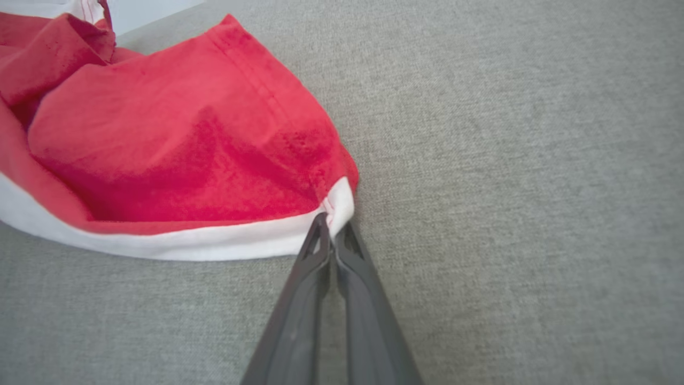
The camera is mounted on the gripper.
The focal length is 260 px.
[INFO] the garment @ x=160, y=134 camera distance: 4 inches.
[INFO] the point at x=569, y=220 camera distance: 3 inches.
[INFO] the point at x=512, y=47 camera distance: 5 inches.
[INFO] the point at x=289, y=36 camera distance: 7 inches.
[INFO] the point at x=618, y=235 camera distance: 3 inches.
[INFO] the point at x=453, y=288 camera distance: 3 inches.
